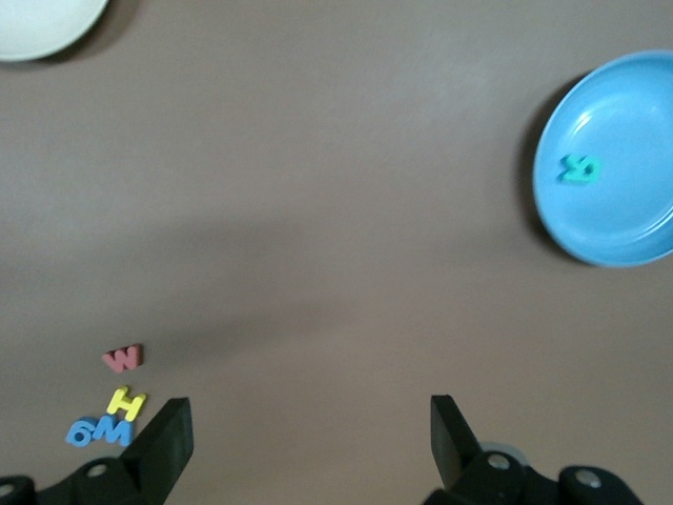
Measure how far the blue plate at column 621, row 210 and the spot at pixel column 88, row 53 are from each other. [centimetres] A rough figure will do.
53 cm
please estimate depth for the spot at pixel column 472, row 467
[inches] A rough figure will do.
4 in
